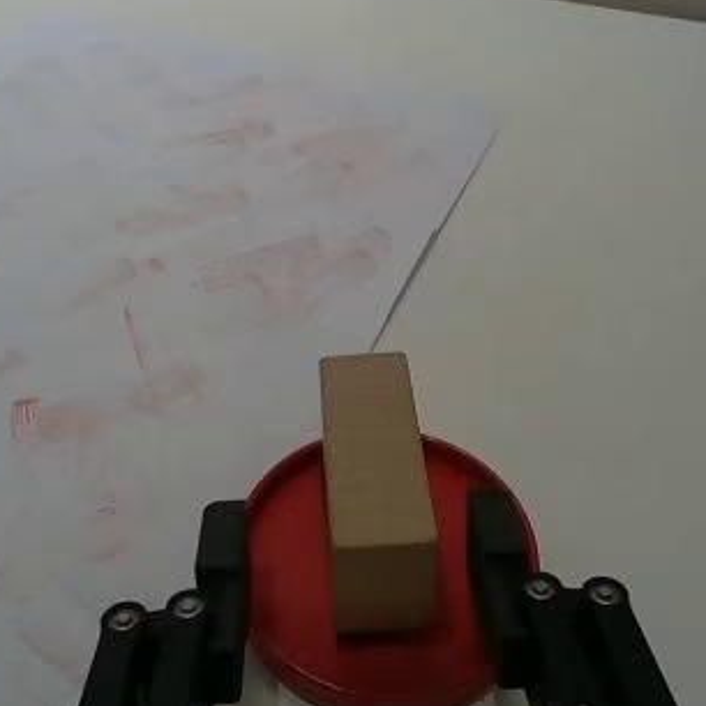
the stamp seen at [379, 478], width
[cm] 1.9 cm
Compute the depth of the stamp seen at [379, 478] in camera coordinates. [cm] 16.9 cm
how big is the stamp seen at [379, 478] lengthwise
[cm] 5.4 cm
